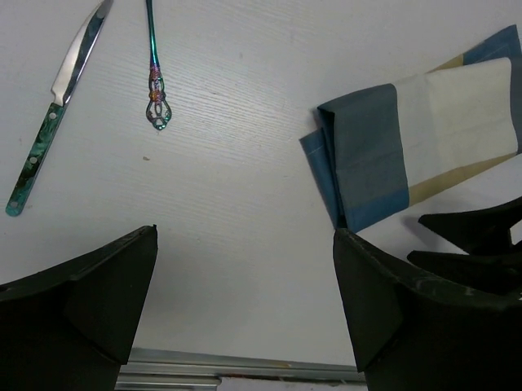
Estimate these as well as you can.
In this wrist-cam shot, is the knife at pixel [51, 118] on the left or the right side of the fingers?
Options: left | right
left
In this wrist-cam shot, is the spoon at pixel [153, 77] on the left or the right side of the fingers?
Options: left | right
left
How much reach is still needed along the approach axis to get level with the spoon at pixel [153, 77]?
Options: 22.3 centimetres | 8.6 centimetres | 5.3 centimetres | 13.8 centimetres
22.3 centimetres
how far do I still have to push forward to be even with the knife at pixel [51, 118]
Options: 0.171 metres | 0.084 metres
0.171 metres
